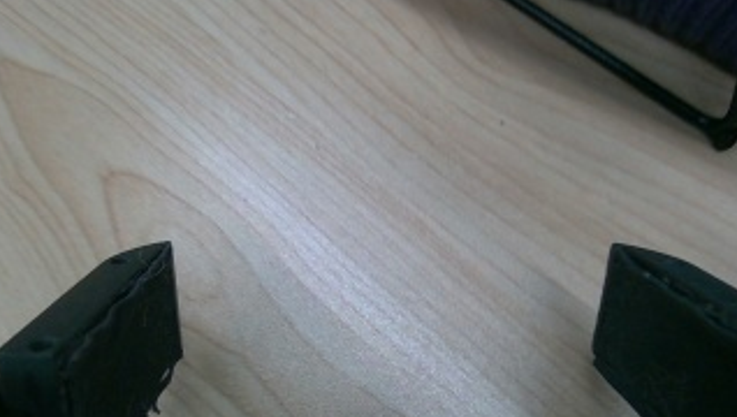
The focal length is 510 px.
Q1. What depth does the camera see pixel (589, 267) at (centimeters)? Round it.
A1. ~11 cm

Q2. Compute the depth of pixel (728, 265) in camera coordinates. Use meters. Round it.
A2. ~0.11 m

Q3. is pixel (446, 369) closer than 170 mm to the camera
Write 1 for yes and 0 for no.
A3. 1

